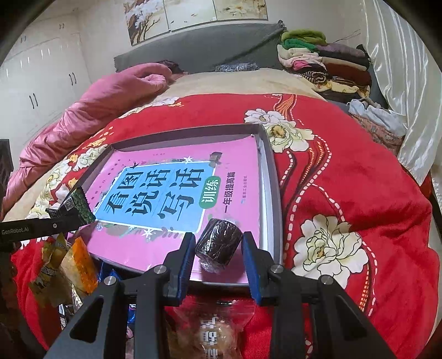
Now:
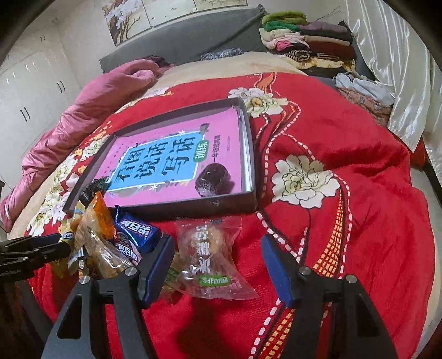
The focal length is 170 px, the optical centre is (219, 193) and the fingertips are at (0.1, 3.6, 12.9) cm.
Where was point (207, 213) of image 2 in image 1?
[213, 292]
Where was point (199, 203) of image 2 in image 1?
[202, 285]
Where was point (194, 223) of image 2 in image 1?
[196, 309]
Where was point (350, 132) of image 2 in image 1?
[380, 184]
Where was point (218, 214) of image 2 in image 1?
[227, 296]
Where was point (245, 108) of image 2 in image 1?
[268, 140]
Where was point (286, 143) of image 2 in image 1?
[316, 199]
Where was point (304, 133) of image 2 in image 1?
[335, 185]
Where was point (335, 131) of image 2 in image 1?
[368, 185]
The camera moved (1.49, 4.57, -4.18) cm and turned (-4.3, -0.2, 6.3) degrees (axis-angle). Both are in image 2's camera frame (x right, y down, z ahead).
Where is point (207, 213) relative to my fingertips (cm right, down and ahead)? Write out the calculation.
In image 1: (213, 292)
Lens distortion: too large to triangulate
Estimated depth ~ 15.4 cm
Right of the camera = (x - centre x) * depth / focal length = (207 - 219) * 15.4 / 170 = -1.1 cm
Down from the camera = (y - centre y) * depth / focal length = (213 - 193) * 15.4 / 170 = 1.8 cm
From the fingertips = (right, down, depth) - fingertips = (-1.1, 1.8, 15.4) - (0.1, 3.6, 12.9) = (-1.2, -1.8, 2.5) cm
Would closing now pinch that exact spot? no
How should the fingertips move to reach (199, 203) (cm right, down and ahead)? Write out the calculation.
In image 1: (202, 285)
Lens distortion: too large to triangulate
Estimated depth ~ 14.6 cm
Right of the camera = (x - centre x) * depth / focal length = (199 - 219) * 14.6 / 170 = -1.7 cm
Down from the camera = (y - centre y) * depth / focal length = (203 - 193) * 14.6 / 170 = 0.9 cm
From the fingertips = (right, down, depth) - fingertips = (-1.7, 0.9, 14.6) - (0.1, 3.6, 12.9) = (-1.8, -2.7, 1.7) cm
Would closing now pinch that exact spot? no
